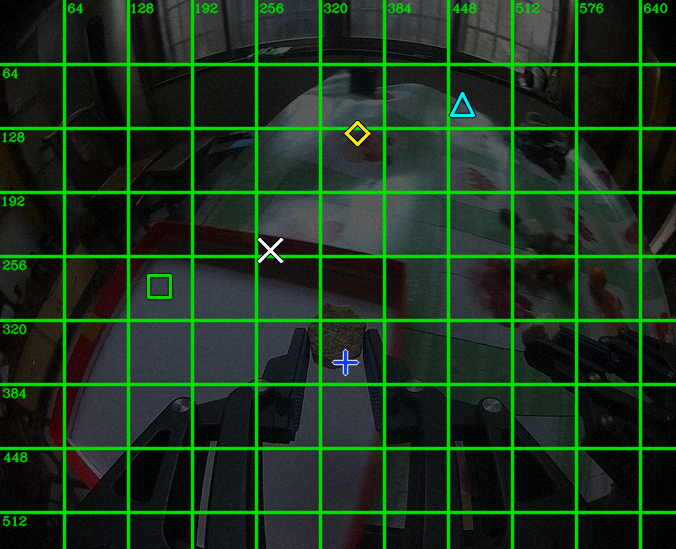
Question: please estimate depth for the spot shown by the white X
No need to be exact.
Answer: Roughly 23 cm.

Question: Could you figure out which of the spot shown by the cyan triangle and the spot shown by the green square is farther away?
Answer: The spot shown by the cyan triangle.

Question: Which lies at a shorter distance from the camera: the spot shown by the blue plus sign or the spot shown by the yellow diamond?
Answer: The spot shown by the blue plus sign.

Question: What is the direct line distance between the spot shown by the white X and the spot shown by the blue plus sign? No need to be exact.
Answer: Roughly 15 cm.

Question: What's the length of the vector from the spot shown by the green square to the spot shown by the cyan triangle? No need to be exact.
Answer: Roughly 72 cm.

